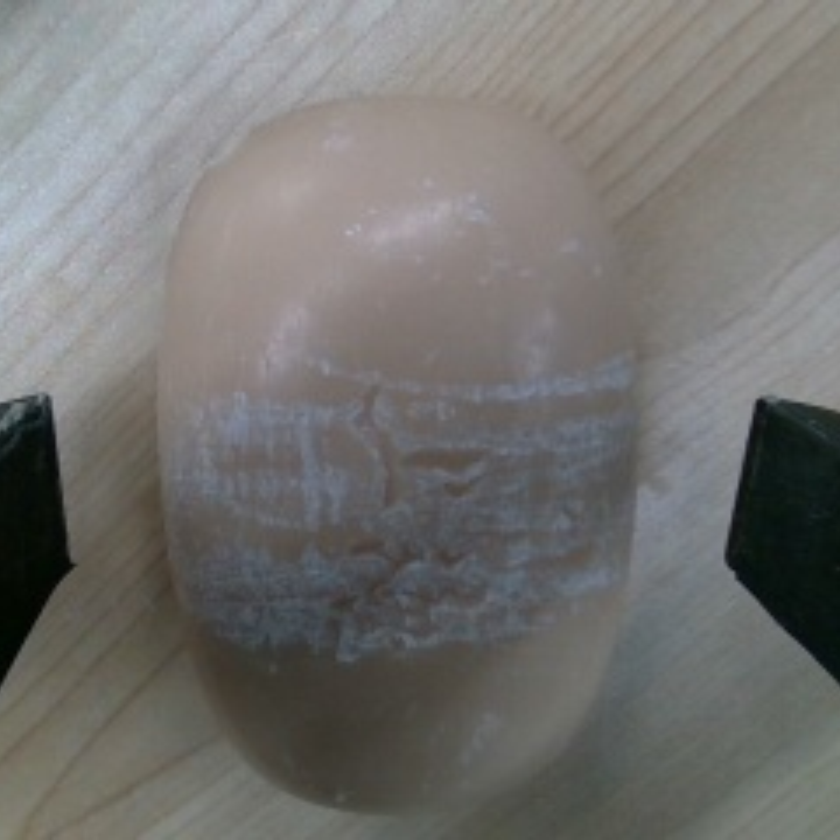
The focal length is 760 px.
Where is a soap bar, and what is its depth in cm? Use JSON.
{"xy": [397, 344], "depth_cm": 7.1}
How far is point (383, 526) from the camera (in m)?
0.075
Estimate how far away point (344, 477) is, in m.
0.073
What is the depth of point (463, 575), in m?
0.077
